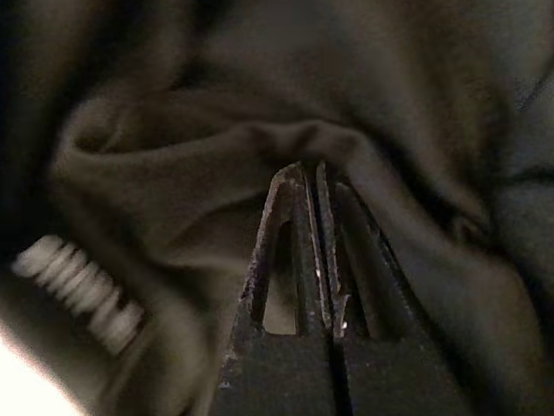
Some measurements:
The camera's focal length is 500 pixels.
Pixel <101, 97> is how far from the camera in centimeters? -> 14.8
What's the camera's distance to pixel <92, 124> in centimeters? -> 14.5
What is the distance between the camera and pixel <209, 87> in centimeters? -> 14.0
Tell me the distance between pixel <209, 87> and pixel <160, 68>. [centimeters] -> 1.6
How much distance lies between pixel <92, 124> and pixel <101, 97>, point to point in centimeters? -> 1.0
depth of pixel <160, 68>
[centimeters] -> 14.2
